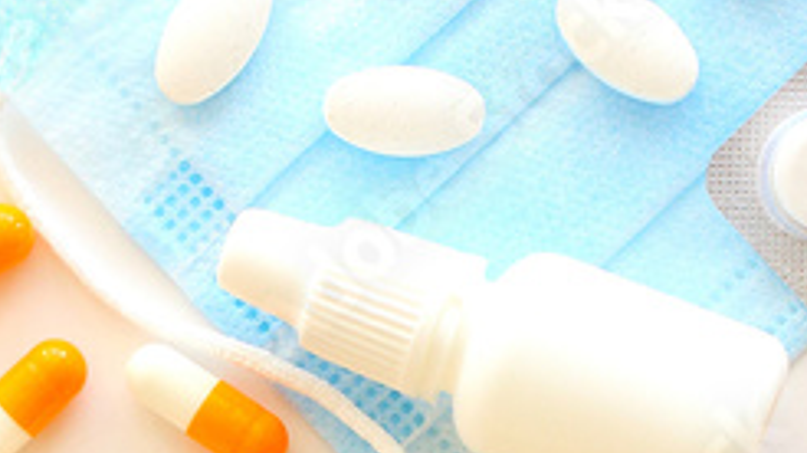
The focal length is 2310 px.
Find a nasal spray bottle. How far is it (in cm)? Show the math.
Location: (533, 362)
Edge pixels: (224, 244), (756, 448)
Size in the image = √((756 - 224)² + (448 - 244)²) = 570 px
Actual size ≈ 6.4 cm
Depth = focal length · actual size / size in the image = 2310 · 6.4 / 570 = 25.9 cm
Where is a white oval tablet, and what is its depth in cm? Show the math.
Location: (405, 109)
Edge pixels: (326, 106), (483, 113)
Size in the image = √((483 - 326)² + (113 - 106)²) = 157 px
Actual size ≈ 1.9 cm
Depth = focal length · actual size / size in the image = 2310 · 1.9 / 157 = 28.0 cm
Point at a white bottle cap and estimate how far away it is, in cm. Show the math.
Location: (352, 290)
Edge pixels: (224, 244), (437, 323)
Size in the image = √((437 - 224)² + (323 - 244)²) = 227 px
Actual size ≈ 2.6 cm
Depth = focal length · actual size / size in the image = 2310 · 2.6 / 227 = 26.5 cm
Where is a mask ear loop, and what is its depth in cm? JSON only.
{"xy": [234, 352], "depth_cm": 27.4}
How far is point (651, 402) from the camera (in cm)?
26.0
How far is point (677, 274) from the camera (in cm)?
27.8
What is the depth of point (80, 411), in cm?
28.1
